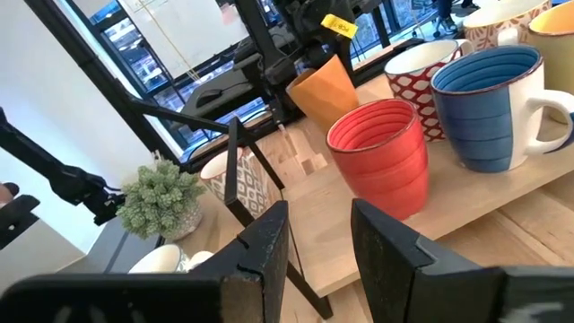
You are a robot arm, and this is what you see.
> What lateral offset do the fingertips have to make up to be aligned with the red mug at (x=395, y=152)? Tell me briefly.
I'd say 3.0 inches right.
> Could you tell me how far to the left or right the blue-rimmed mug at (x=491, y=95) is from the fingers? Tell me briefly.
Around 5.9 inches right.
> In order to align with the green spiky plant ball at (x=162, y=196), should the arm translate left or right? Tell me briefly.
Left.
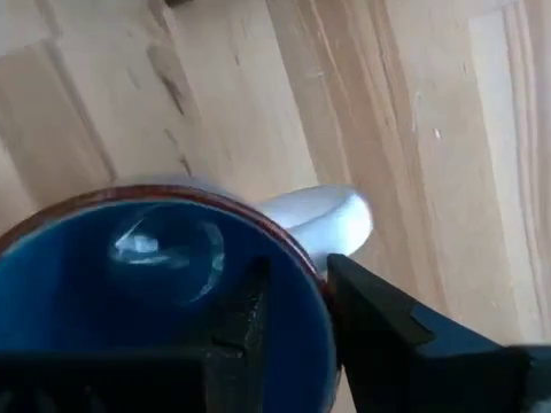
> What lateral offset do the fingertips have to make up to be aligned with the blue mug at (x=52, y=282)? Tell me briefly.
I'd say 2.8 inches left.
